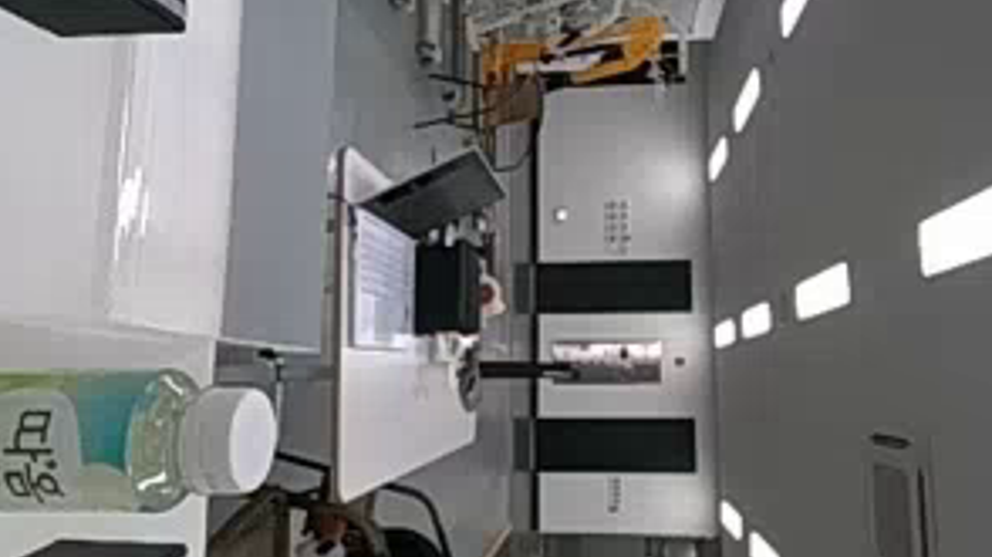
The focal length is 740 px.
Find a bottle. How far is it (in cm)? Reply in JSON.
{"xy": [59, 440], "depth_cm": 26.1}
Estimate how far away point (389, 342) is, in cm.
143.1
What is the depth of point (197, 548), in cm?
57.5
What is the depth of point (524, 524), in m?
7.46
